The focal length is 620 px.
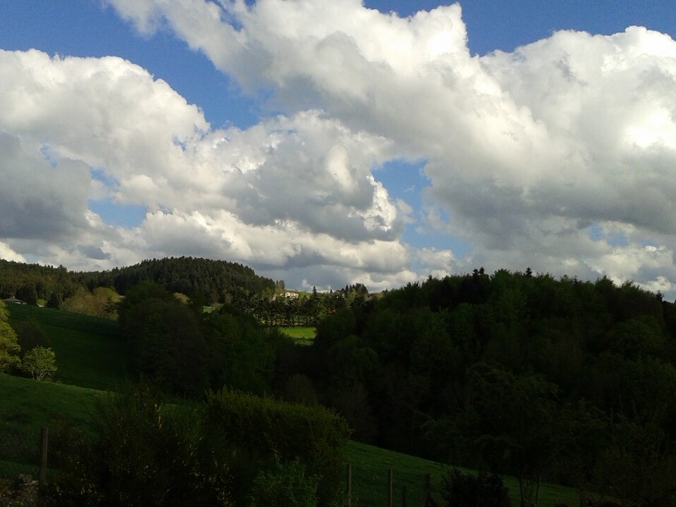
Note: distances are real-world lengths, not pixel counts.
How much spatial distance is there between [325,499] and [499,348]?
214 ft

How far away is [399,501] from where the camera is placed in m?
23.9

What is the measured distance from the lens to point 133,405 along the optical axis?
8.85m

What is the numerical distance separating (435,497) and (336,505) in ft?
46.0

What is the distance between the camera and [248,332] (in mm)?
78565

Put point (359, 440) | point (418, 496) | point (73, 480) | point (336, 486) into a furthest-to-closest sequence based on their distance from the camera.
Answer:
point (359, 440), point (418, 496), point (336, 486), point (73, 480)

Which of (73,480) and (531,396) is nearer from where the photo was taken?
(73,480)

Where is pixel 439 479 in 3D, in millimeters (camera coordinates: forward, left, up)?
(30776, -4966, -11102)

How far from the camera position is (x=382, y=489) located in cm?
2409

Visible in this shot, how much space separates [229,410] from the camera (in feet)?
46.1

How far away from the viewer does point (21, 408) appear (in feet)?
102

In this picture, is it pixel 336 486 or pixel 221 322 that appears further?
pixel 221 322

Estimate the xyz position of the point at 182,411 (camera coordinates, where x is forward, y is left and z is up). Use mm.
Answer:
(9802, 2479, -2525)

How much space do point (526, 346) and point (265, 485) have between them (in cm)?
6881

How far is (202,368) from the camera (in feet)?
230

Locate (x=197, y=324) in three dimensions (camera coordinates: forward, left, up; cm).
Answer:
(7382, 1687, -860)

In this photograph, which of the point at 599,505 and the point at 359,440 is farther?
the point at 359,440

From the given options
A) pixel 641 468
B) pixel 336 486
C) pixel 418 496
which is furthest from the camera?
pixel 418 496

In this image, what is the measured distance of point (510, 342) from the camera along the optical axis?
73.6 m

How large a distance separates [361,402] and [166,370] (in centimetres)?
2180

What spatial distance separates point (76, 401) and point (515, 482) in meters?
24.6

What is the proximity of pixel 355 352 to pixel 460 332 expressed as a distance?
13.5 meters

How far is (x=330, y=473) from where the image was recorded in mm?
12509
